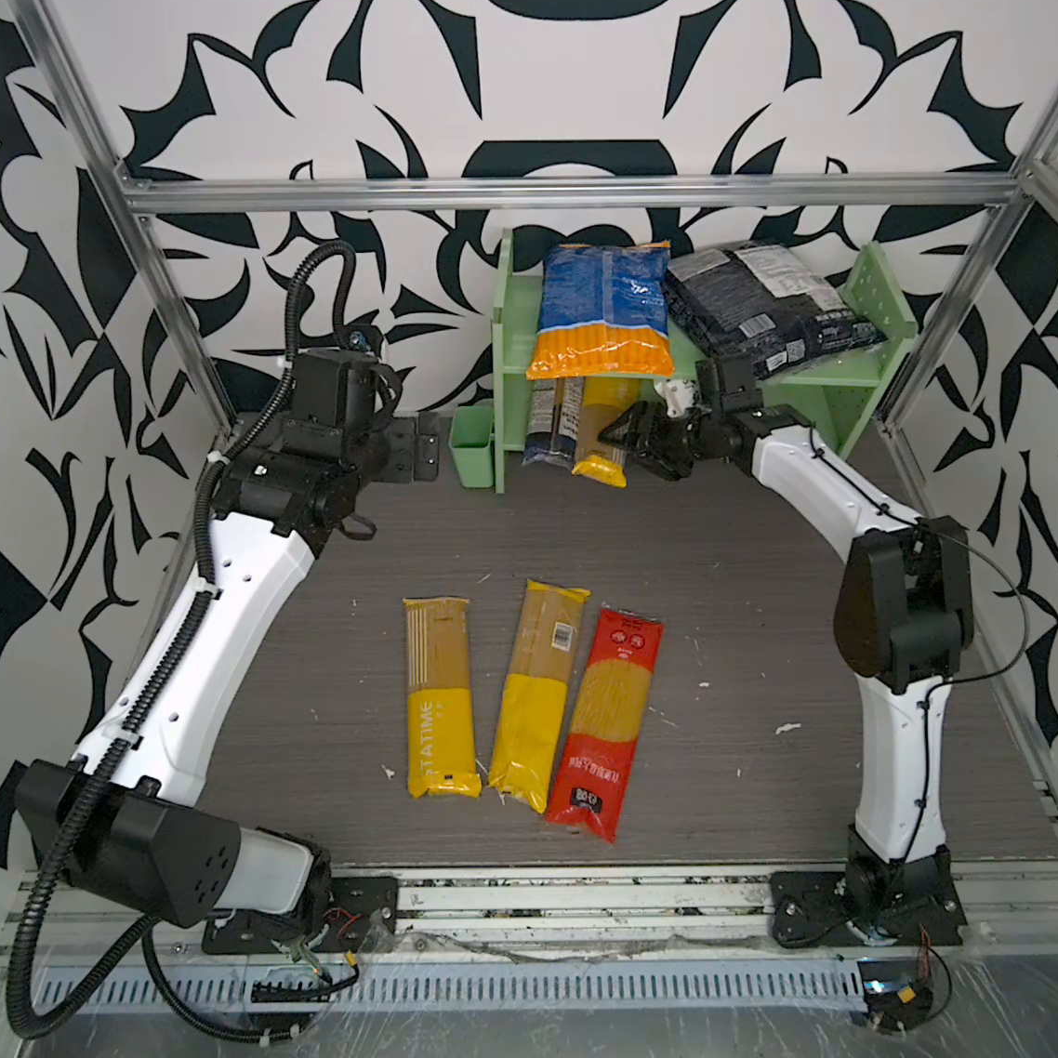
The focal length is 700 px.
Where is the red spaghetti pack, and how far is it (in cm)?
(595, 772), 82.1 cm
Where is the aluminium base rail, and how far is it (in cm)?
(685, 943), 73.8 cm
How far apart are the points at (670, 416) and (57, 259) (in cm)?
76.7
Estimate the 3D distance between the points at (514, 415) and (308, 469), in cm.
55.9
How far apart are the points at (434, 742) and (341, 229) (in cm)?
71.5
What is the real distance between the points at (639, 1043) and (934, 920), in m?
0.335
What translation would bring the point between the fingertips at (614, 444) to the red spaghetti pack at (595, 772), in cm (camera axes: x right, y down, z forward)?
-4.1, 39.0, -15.3
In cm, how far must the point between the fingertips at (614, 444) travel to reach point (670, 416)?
10.3
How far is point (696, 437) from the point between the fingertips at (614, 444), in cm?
14.5
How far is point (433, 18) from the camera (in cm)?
80.8
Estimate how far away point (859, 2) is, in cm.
80.4
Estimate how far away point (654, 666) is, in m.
0.925
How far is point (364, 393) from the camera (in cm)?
56.4
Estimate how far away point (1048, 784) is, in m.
0.866
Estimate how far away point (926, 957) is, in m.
0.719
